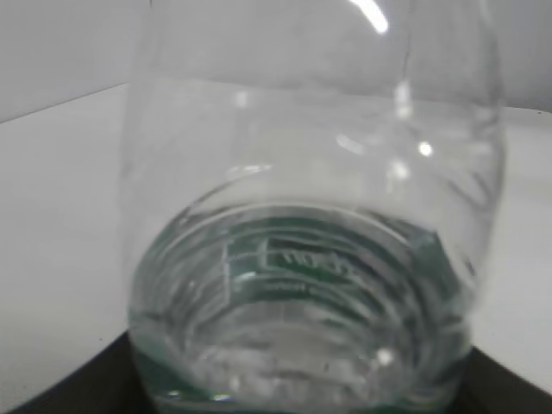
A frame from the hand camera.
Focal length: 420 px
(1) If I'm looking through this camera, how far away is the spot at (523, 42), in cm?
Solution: Roughly 50.1 cm.
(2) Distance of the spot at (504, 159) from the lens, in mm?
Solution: I'd say 377 mm.
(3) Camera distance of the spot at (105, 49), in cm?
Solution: 53.1 cm, roughly.
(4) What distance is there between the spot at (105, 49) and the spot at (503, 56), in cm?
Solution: Roughly 48.5 cm.
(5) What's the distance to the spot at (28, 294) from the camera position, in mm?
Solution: Maybe 198 mm.
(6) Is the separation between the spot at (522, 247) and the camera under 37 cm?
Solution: Yep.
